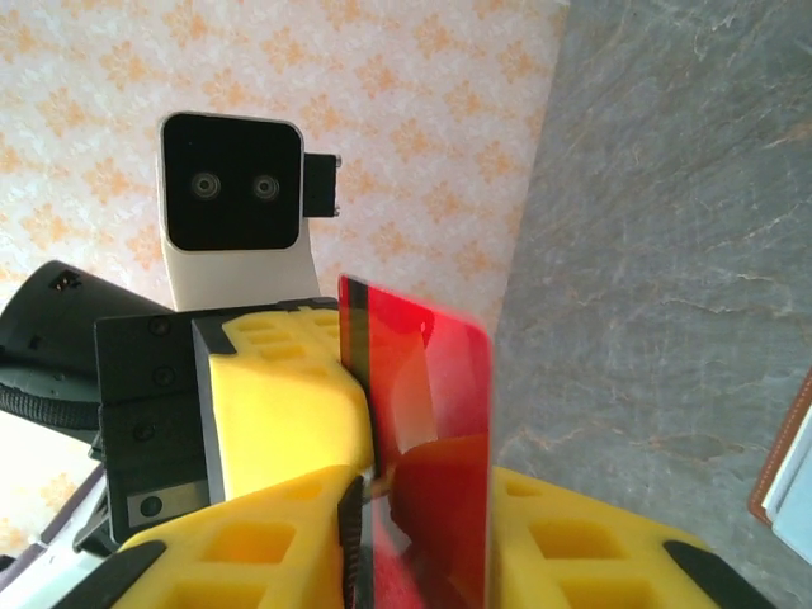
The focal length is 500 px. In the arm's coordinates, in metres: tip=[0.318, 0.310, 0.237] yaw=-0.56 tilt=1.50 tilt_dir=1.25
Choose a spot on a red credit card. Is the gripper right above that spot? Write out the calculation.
Red credit card: at (432, 420)
Going straight down, the gripper lands at: (413, 486)
Offset right in the picture ≈ 0.026 m
Offset up in the picture ≈ -0.004 m
Picture right, in the arm's axes = (cos(yaw), sin(yaw)) = (cos(-0.56), sin(-0.56)) = (0.847, -0.531)
Picture up, in the arm's axes = (-sin(yaw), cos(yaw)) = (0.531, 0.847)
Move = offset right × picture right + offset up × picture up = 0.026 × (0.847, -0.531) + (-0.004) × (0.531, 0.847) = (0.020, -0.017) m
Target = tip + move = (0.318, 0.310) + (0.020, -0.017) = (0.338, 0.293) m
Distance to move = √(0.020² + (-0.017)²) = 0.026 m
Lined up (within 0.02 m)? 0.026 ≥ 0.02, so no
